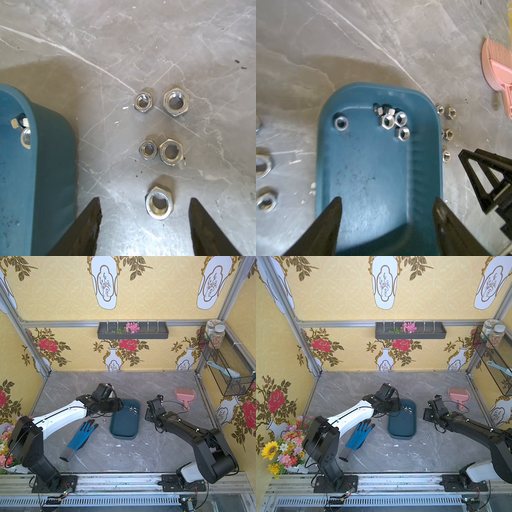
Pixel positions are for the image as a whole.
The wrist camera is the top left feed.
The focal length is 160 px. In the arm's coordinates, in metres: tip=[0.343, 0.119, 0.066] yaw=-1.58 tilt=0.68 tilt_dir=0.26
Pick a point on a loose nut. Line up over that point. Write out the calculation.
Loose nut: pixel (159, 202)
Where the gripper would land: (154, 187)
Gap right in the image ≈ 0.004 m
Gap up in the image ≈ -0.014 m
Image right, in the arm's axes = (cos(yaw), sin(yaw)) = (cos(-1.58), sin(-1.58)) = (-0.009, -1.000)
Image up, in the arm's axes = (-sin(yaw), cos(yaw)) = (1.000, -0.009)
Move = gap right * image right + gap up * image up = 0.004 * (-0.009, -1.000) + (-0.014) * (1.000, -0.009) = (-0.014, -0.004) m
Target = tip + move = (0.343, 0.119) + (-0.014, -0.004) = (0.329, 0.115) m
Distance to move = sqrt((-0.014)^2 + (-0.004)^2) = 0.015 m
Lined up to begin with (within 0.02 m)? 0.015 < 0.02, so yes
